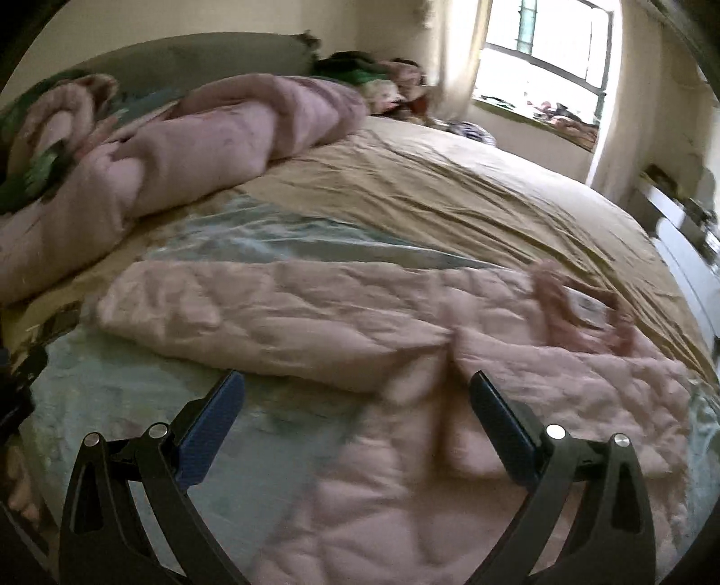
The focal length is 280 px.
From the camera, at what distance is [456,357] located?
228 millimetres

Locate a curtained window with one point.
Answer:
(545, 59)

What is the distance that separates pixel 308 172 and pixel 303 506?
700mm

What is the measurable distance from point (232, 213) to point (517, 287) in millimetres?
520

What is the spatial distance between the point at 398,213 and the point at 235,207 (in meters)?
0.333

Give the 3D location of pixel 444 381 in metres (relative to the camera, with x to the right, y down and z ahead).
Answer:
(0.079, 0.077, 0.232)

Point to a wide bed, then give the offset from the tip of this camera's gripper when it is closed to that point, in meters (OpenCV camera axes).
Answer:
[450, 193], offset (0.230, -0.292, 0.494)

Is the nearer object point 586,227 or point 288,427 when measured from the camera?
point 288,427

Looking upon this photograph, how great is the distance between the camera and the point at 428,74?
5.511 feet

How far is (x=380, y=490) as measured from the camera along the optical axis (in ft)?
0.542

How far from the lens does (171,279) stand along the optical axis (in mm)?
320

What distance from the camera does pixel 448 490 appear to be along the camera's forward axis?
0.168 m

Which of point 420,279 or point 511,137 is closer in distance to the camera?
point 420,279

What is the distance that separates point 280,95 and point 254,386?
71.2 cm

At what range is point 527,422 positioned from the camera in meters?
0.069

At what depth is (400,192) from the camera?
0.595m

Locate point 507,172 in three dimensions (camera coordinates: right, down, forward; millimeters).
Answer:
(568, -469, 853)

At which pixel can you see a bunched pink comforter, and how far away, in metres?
(189, 157), 0.445 metres

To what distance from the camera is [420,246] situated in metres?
0.438

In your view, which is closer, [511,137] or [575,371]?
[575,371]

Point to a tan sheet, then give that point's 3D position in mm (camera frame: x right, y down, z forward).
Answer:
(473, 211), at (258, -189, 554)
